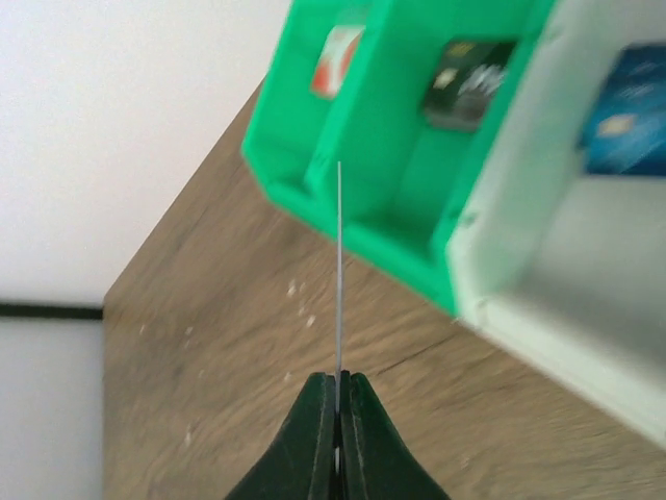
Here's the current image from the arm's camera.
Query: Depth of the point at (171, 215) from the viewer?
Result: Estimated at 68.2 centimetres.
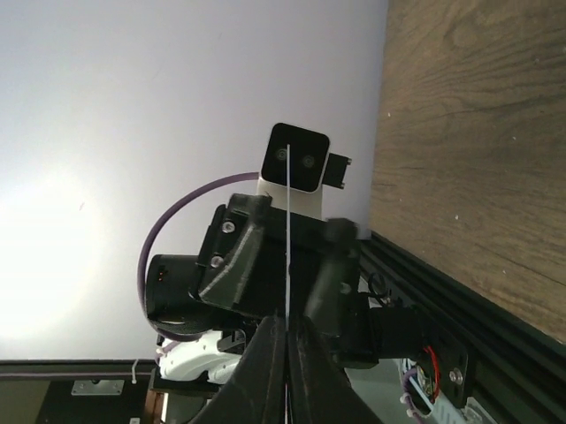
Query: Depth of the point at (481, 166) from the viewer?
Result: Estimated at 34.5 centimetres.
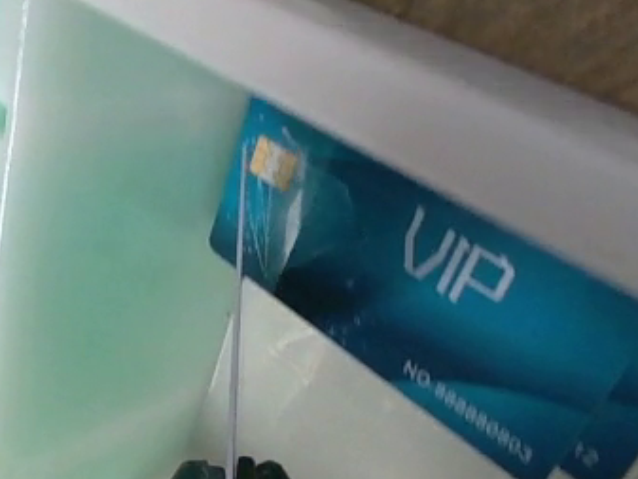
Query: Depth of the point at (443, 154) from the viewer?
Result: Estimated at 7.4 centimetres.
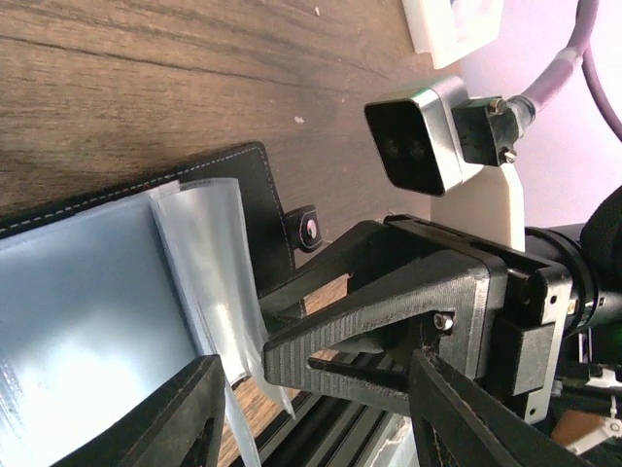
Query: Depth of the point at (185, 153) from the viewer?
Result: Estimated at 15.7 centimetres.
